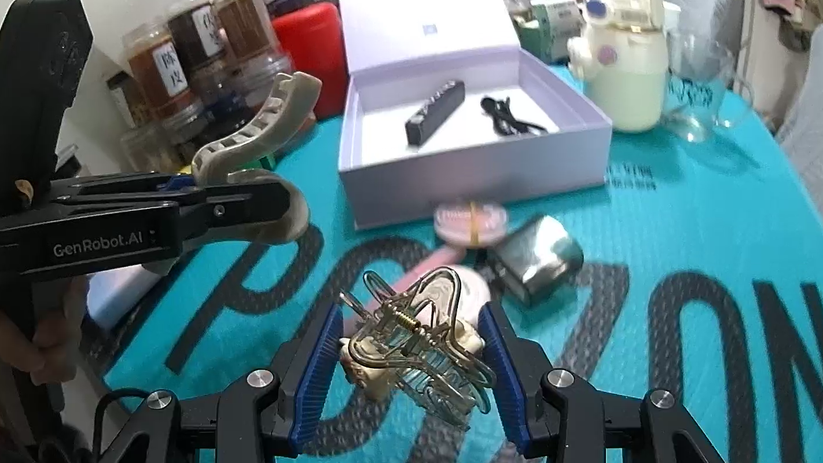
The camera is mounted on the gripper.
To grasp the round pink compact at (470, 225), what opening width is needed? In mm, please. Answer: Something like 51 millimetres.
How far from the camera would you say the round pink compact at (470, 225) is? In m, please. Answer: I'd estimate 0.244 metres.
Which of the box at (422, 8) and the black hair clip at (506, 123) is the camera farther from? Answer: The box sits farther back.
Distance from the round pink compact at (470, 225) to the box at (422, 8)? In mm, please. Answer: About 333 millimetres, straight-line.
